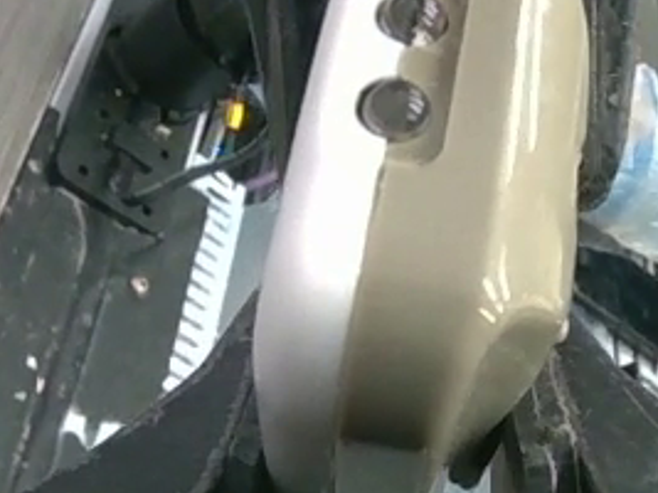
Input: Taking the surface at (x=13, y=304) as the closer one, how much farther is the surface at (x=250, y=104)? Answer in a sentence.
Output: Along the viewing axis, the surface at (x=250, y=104) lies beyond the surface at (x=13, y=304) by 16.8 centimetres.
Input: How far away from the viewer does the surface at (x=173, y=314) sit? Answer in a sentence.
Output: From the lens, the surface at (x=173, y=314) is about 56.4 centimetres away.
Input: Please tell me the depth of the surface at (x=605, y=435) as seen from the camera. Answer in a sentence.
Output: The distance from the camera to the surface at (x=605, y=435) comes out to 8.6 centimetres.
